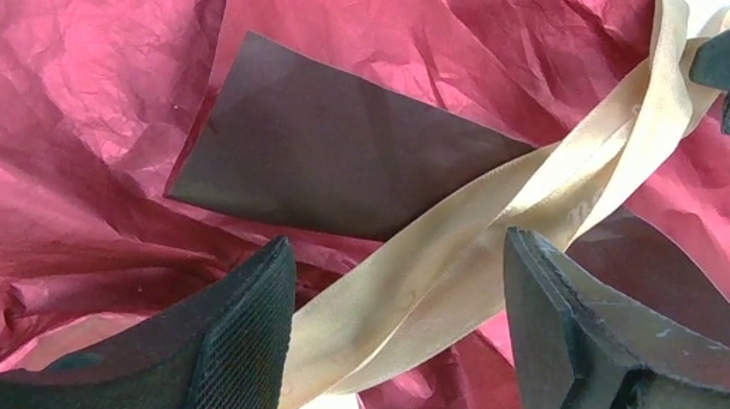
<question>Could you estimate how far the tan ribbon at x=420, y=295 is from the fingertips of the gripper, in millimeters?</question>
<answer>The tan ribbon at x=420, y=295 is 13 millimeters away.</answer>
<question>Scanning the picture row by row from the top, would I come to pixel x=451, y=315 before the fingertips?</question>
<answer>No.</answer>
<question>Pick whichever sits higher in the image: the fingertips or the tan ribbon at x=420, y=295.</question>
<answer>In the image, the fingertips appear higher than the tan ribbon at x=420, y=295.</answer>
